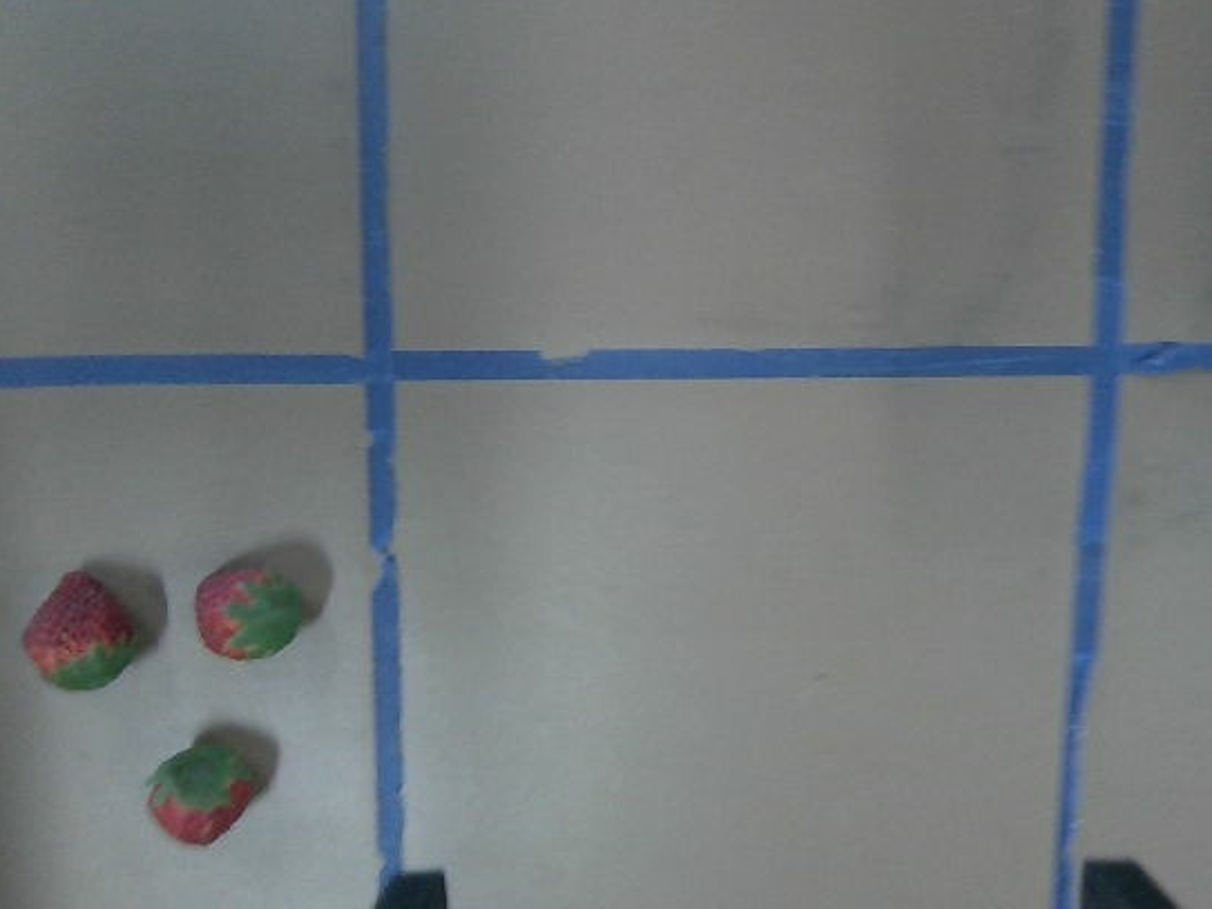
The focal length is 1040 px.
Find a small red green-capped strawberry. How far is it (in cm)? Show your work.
Pixel: (79, 639)
Opposite edges: (45, 602), (117, 674)
Size in the image = sqrt((117 - 45)^2 + (674 - 602)^2) = 102 px
Real size: about 3.3 cm
Depth = focal length * real size / size in the image = 1040 * 3.3 / 102 = 33.6 cm
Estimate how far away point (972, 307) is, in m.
0.346
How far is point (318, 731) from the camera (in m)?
0.366
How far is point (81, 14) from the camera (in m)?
0.331
